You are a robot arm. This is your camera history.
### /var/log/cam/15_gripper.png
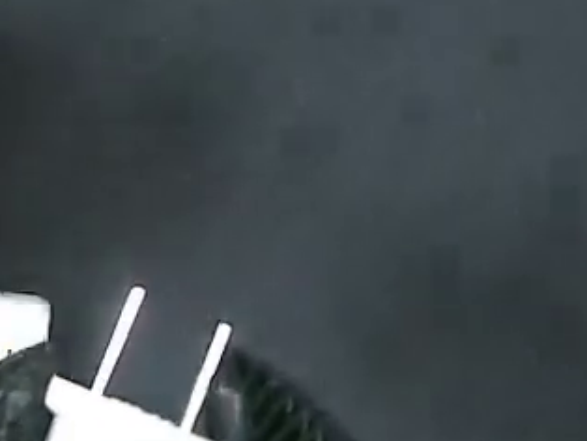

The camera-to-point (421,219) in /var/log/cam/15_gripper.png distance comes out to 24.0cm.
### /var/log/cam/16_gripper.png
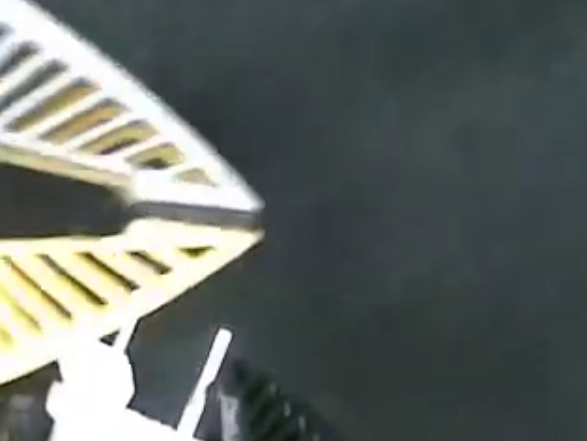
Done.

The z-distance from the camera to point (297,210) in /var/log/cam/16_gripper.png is 23.9cm.
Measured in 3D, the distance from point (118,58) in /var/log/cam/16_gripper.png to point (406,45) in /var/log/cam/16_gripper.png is 7.4cm.
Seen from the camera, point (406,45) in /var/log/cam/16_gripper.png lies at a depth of 22.8cm.
